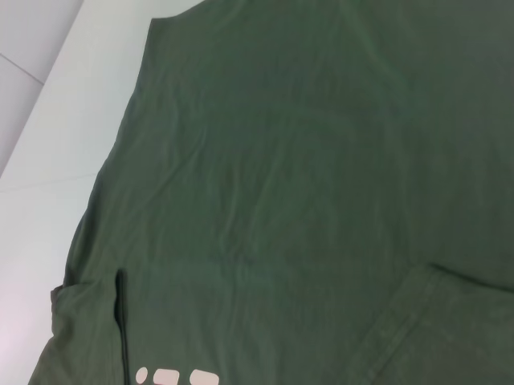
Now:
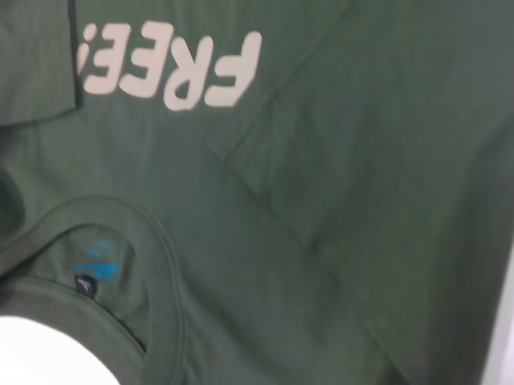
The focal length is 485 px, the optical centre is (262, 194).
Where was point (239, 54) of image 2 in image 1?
out of view
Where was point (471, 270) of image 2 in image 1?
out of view
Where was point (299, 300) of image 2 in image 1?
out of view
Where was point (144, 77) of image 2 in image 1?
out of view
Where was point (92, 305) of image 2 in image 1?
out of view
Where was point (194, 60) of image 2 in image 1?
out of view
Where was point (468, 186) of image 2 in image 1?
out of view
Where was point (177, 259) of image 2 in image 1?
out of view
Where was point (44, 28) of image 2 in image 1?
[100, 368]
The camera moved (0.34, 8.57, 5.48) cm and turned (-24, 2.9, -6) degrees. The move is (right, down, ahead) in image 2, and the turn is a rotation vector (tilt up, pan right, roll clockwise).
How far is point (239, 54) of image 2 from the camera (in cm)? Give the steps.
Match in image 1: out of view, so can't triangulate
Estimated depth: about 29.9 cm
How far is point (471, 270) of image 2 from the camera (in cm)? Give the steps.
Match in image 1: out of view, so can't triangulate
Estimated depth: about 21.1 cm
